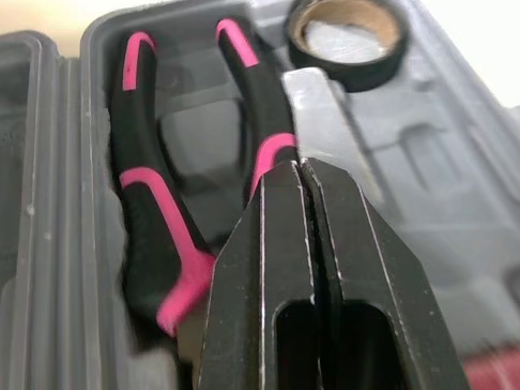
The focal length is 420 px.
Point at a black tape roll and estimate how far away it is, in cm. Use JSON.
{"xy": [370, 14], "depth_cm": 15.1}
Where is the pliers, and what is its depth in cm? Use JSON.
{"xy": [168, 260], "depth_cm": 10.2}
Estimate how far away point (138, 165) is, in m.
0.119
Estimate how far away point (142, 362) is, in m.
0.094
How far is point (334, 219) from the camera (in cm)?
6.7
